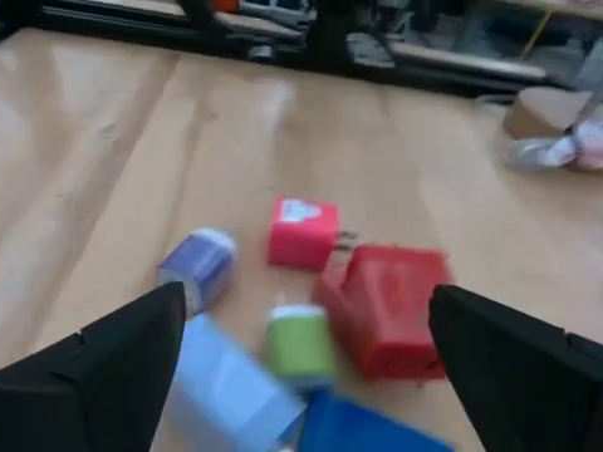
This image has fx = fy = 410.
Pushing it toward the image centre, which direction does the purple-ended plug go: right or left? right
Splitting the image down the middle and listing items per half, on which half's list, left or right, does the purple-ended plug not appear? right
